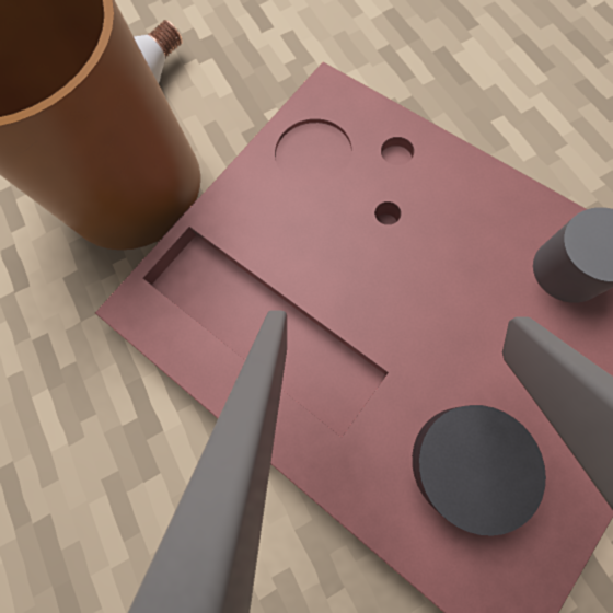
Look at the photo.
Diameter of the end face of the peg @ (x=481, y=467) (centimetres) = 4.2
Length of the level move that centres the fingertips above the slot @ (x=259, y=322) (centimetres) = 5.4
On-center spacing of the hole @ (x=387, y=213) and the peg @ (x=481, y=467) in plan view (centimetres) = 11.0
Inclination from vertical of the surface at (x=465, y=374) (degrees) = 90
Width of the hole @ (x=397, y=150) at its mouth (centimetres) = 1.6
